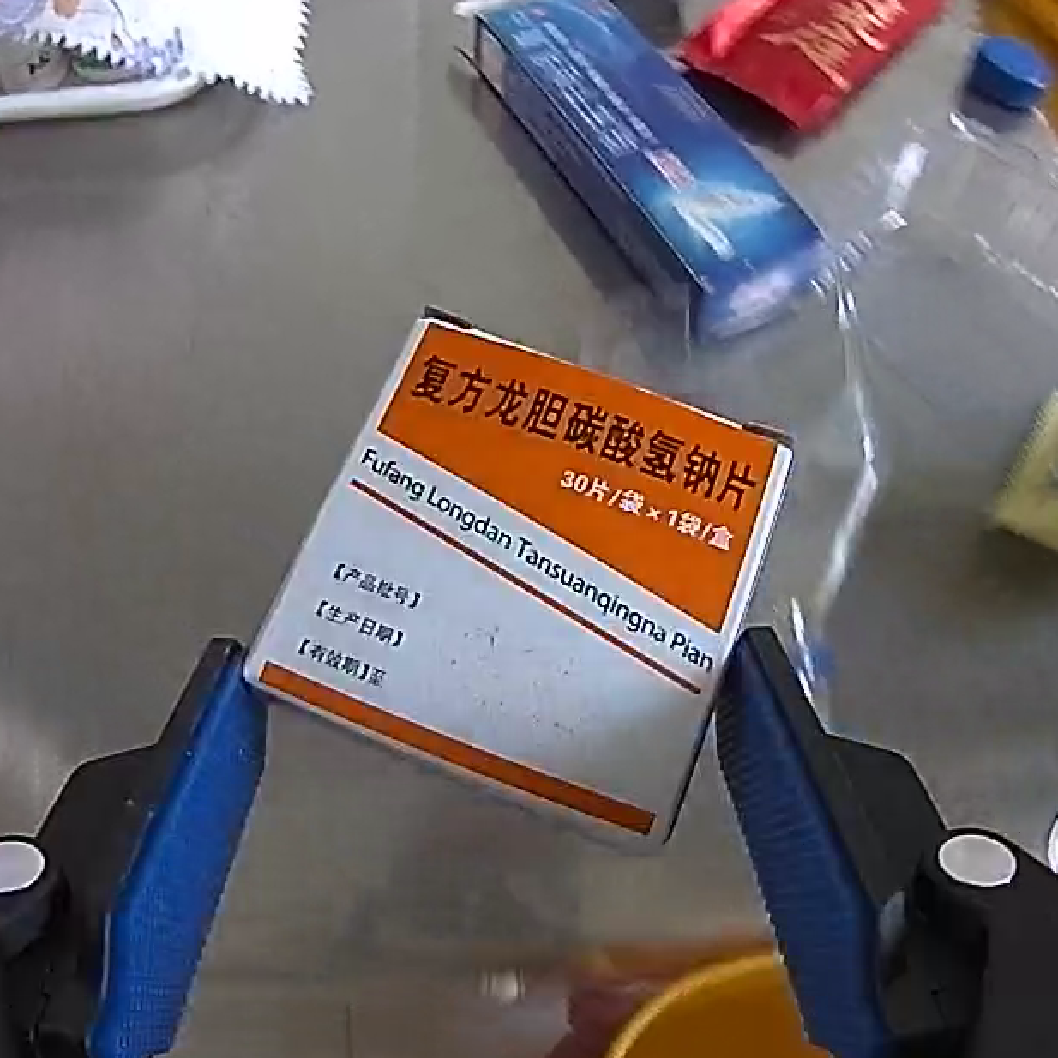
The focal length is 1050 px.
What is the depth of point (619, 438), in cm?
12.4
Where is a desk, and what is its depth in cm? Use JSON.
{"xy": [158, 333], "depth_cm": 27.8}
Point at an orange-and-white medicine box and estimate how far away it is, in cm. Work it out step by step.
Pixel: (553, 539)
Opposite edges: (324, 501), (731, 648)
Span in the image = sqrt((731 - 324)^2 + (648 - 501)^2) = 433 px
Actual span: about 5.0 cm
Distance = focal length * actual span / span in the image = 1050 * 5.0 / 433 = 12.1 cm
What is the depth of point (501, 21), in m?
0.328
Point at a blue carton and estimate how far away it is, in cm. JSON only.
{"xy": [655, 162], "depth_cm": 28.6}
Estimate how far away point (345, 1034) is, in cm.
17.9
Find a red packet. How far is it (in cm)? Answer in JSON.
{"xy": [818, 33], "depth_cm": 35.2}
